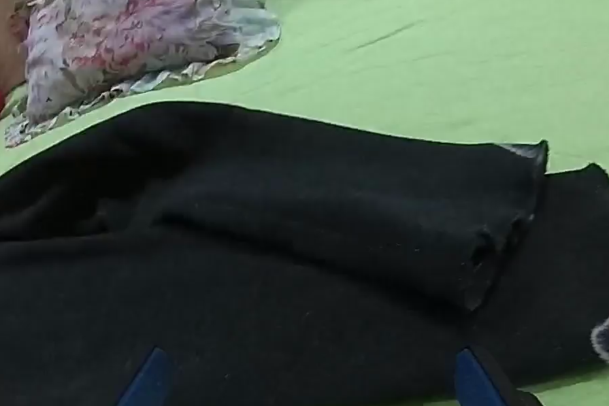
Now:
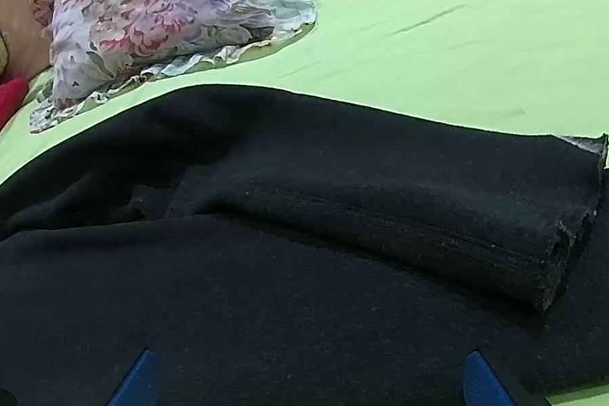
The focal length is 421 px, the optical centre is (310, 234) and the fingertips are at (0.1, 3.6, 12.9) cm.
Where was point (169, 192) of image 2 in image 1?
[131, 206]
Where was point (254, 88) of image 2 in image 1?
[213, 104]
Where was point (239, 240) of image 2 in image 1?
[190, 250]
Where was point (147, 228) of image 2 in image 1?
[109, 240]
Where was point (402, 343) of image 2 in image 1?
[332, 344]
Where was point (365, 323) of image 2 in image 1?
[298, 326]
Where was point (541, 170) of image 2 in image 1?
[478, 177]
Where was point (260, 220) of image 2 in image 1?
[209, 232]
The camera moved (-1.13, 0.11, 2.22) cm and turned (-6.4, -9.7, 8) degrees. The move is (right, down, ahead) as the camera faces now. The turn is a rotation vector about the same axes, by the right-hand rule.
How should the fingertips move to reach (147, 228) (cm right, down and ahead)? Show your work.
Same point in image 1: (109, 240)
Lens distortion: too large to triangulate
Depth by eye ≈ 25.4 cm
Right of the camera ≈ -10.4 cm
Down from the camera ≈ -0.4 cm
From the fingertips = (right, down, depth) − fingertips = (-10.4, -0.4, 25.4) − (0.1, 3.6, 12.9) = (-10.5, -4.0, 12.5) cm
Between the fingers? no
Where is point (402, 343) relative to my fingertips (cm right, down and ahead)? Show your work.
Same point in image 1: (332, 344)
Lens distortion: too large to triangulate
Depth by eye ≈ 14.5 cm
Right of the camera ≈ 3.3 cm
Down from the camera ≈ 3.9 cm
From the fingertips = (right, down, depth) − fingertips = (3.3, 3.9, 14.5) − (0.1, 3.6, 12.9) = (3.2, 0.3, 1.6) cm
Between the fingers? maybe
